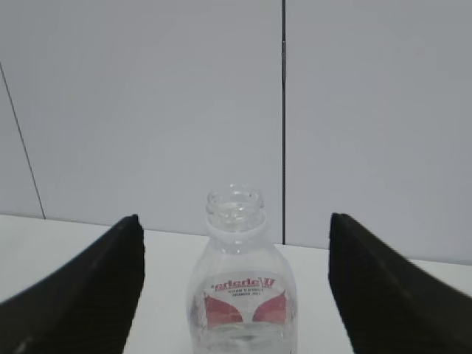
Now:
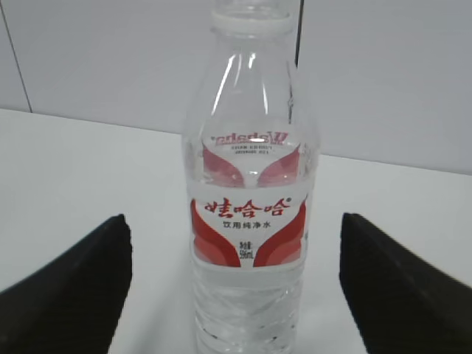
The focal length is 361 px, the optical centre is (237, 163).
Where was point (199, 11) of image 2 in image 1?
[196, 133]
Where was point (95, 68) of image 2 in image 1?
[104, 179]
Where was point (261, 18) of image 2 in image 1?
[243, 227]
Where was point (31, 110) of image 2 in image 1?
[44, 217]
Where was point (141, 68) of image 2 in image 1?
[146, 179]
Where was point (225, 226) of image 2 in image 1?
out of view
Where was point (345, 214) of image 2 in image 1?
on the gripper
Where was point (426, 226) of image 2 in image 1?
hidden
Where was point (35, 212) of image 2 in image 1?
hidden
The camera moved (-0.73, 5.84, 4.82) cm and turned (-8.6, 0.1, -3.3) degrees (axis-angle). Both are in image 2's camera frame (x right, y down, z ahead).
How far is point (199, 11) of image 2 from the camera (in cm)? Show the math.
Match in image 1: (196, 133)
Lens distortion: small
With the camera's turn undone = (196, 133) rotated by (8.6, -0.1, 3.3) degrees = (198, 75)
Disparity in y = 75 − 11 = 64 px
Pixels from centre = 75 − 163 = -88 px
Depth = (focal length × move down − pixels from centre × move ahead) / disparity = (361 × 5.84 − (-88) × 4.82) / 64 = (2108.24 − (-424.16)) / 64 = 2532.4 / 64 = 39.6 cm
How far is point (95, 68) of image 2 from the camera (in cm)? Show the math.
Match in image 1: (104, 179)
Lens distortion: small
With the camera's turn undone = (104, 179) rotated by (8.6, -0.1, 3.3) degrees = (103, 117)
Disparity in y = 117 − 68 = 49 px
Pixels from centre = 117 − 163 = -46 px
Depth = (focal length × move down − pixels from centre × move ahead) / disparity = (361 × 5.84 − (-46) × 4.82) / 49 = (2108.24 − (-221.72)) / 49 = 2329.96 / 49 = 47.6 cm
